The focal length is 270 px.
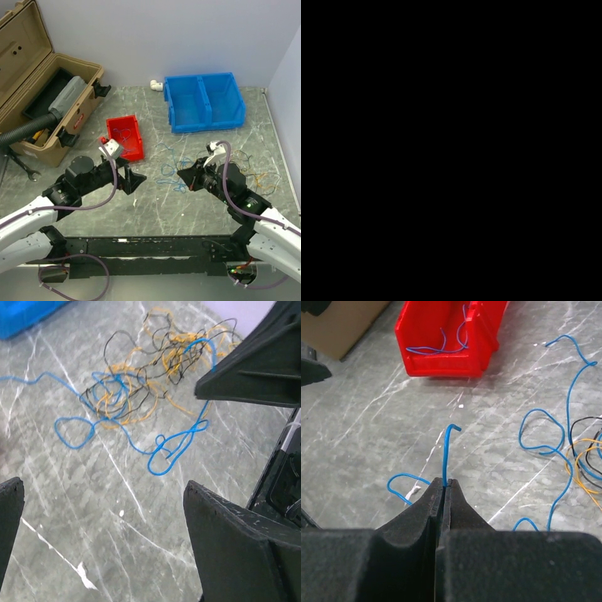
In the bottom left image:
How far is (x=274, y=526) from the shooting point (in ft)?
0.29

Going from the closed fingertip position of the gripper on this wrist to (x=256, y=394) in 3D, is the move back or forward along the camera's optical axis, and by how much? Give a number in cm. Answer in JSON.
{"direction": "forward", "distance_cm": 8.9}

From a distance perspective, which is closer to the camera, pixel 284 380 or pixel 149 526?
pixel 284 380

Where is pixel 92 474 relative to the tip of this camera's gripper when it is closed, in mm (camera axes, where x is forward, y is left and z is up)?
(193, 49, -11)

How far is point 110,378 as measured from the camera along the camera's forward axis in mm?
425

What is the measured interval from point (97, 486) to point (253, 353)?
0.728 ft

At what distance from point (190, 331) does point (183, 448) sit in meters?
0.28

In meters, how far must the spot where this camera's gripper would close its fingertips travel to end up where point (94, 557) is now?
0.18

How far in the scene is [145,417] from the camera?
0.42 metres

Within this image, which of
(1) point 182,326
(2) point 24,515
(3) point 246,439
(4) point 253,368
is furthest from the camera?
(1) point 182,326

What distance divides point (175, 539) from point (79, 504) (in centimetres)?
12.9

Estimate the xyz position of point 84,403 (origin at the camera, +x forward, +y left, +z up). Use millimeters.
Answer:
(384, 95, 70)

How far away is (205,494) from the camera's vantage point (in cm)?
12.1

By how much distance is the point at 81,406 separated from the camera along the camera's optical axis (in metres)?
0.38

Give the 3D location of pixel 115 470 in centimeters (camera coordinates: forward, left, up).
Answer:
(35.6, 4.8, -2.4)

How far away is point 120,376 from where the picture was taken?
434 millimetres

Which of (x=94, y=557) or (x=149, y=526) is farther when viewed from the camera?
(x=149, y=526)

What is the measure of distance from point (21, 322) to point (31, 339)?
0.120ft

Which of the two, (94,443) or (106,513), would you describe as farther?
(94,443)

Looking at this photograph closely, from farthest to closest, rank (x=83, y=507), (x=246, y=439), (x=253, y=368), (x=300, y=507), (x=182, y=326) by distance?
(x=182, y=326) > (x=246, y=439) > (x=300, y=507) > (x=83, y=507) > (x=253, y=368)

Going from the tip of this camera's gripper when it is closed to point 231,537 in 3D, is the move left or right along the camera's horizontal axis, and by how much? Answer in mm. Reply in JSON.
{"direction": "right", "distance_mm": 52}

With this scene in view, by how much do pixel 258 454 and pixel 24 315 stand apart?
1.384 feet

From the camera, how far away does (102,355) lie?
44.2cm

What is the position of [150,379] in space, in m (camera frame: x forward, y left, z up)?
(0.460, 0.001, 0.122)

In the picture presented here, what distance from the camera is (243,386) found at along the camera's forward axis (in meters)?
0.23

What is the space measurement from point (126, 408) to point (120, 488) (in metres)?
0.13

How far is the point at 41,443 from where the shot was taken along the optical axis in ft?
1.08
